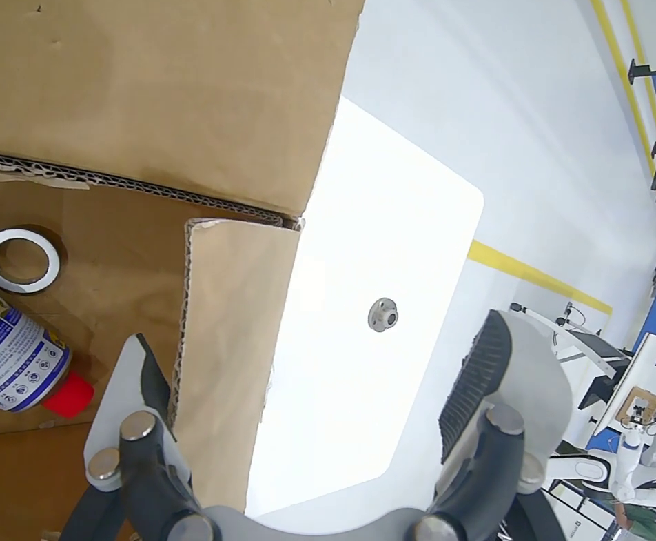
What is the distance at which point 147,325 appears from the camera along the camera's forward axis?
1.042 feet

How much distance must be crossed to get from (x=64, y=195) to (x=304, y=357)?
1.059ft

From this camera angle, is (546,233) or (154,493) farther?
(546,233)

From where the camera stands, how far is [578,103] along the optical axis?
2039 millimetres

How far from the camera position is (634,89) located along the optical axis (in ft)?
7.734

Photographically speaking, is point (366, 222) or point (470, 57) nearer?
point (366, 222)

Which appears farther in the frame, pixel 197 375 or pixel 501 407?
pixel 197 375

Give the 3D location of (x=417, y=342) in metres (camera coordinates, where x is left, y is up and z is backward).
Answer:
(-0.163, -0.140, -0.606)

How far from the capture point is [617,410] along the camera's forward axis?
1.681m

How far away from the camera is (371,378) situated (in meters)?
0.557

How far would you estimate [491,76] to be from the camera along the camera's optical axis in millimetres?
1500

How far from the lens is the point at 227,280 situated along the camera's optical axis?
0.174 m

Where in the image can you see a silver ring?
(19, 259)

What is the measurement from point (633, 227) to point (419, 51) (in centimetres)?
368.4

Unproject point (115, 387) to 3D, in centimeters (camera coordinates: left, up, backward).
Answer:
(6.3, -3.5, -9.3)

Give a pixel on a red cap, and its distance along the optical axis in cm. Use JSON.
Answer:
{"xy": [67, 396], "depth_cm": 26.6}

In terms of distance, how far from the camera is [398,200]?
48.0 centimetres

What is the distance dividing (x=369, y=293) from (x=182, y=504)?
1.453 feet

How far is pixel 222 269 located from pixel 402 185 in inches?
14.32
